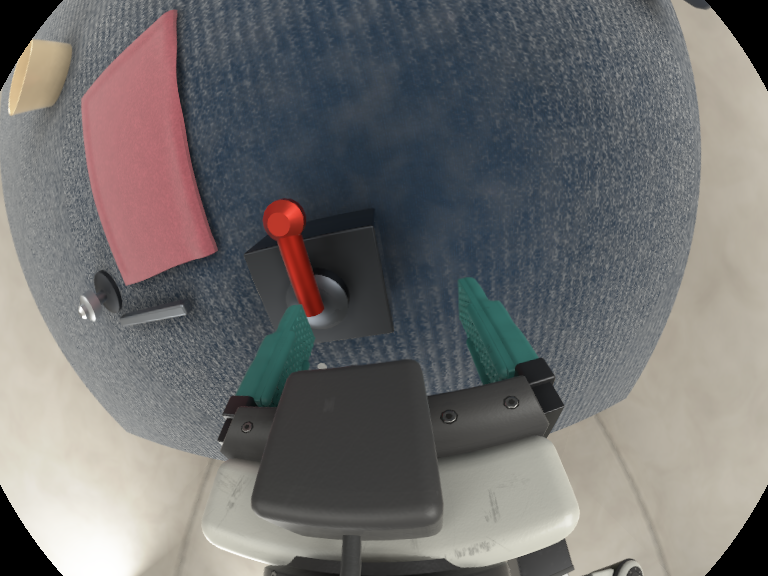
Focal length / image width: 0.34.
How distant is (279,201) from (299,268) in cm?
4.2

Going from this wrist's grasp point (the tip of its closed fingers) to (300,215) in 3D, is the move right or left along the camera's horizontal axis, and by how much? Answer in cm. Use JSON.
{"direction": "left", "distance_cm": 4.6}

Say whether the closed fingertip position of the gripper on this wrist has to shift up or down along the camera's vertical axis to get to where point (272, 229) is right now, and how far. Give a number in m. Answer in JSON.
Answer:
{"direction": "up", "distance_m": 0.047}

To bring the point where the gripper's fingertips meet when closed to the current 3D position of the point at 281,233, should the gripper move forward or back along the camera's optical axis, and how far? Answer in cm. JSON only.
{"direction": "back", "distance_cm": 2.1}

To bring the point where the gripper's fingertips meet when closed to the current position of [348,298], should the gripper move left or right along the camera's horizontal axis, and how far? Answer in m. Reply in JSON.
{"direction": "left", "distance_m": 0.024}

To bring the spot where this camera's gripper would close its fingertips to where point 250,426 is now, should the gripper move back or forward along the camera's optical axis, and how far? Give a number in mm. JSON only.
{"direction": "back", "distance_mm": 92}

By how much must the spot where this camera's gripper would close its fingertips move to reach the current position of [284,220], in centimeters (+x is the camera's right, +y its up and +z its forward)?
(-5.4, 5.1, -2.5)

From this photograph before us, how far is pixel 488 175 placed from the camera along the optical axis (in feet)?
0.686

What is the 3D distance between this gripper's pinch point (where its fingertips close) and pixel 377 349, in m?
0.155

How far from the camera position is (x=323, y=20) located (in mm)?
136

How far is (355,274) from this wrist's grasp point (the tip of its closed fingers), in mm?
39

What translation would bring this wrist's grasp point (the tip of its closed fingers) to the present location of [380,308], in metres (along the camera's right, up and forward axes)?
(-0.001, -0.001, 0.039)

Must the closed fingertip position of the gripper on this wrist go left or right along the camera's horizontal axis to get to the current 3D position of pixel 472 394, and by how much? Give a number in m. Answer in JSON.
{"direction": "right", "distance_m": 0.026}

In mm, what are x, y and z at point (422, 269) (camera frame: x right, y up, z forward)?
(38, 18, 253)

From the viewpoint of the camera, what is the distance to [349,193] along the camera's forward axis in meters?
0.217

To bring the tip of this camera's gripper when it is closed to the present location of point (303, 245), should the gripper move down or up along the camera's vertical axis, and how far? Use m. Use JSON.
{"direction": "up", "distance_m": 0.040}

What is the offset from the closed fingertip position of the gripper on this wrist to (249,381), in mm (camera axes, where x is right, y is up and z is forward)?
(-57, -26, -60)

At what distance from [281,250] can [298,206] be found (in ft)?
0.092

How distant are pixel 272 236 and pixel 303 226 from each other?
19 mm

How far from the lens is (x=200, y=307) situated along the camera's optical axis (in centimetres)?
27.0
